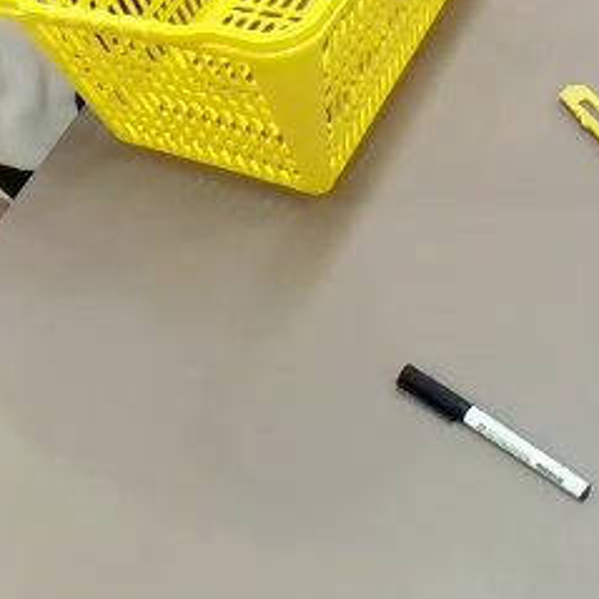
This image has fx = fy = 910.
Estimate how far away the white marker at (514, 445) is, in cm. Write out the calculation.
Actual size ≈ 13.6 cm
Opposite edges: (399, 373), (588, 492)
Size in the image = √((588 − 399)² + (492 − 373)²) = 223 px
Depth = focal length × actual size ÷ size in the image = 910 × 13.6 ÷ 223 = 55.5 cm
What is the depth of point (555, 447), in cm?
53.7
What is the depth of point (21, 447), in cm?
59.4
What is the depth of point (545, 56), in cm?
66.0
